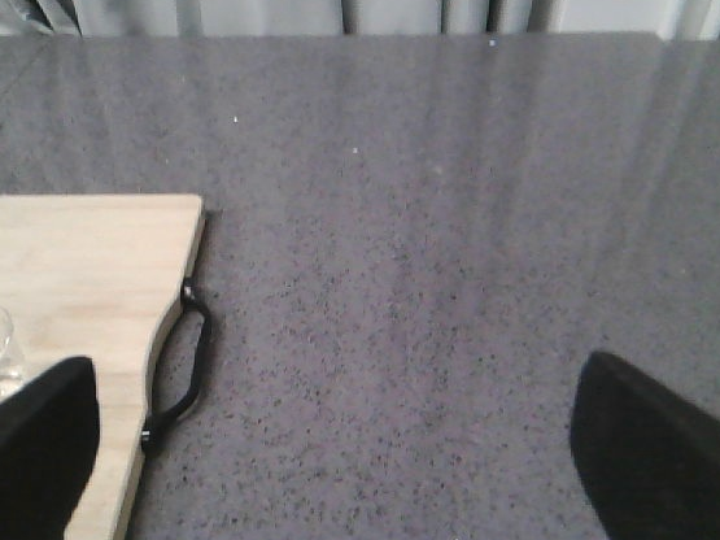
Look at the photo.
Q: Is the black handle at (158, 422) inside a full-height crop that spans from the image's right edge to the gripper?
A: no
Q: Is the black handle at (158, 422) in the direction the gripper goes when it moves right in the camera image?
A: no
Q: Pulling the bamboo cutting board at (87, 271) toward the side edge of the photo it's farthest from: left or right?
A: right
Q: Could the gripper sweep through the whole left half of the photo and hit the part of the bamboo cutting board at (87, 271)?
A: yes
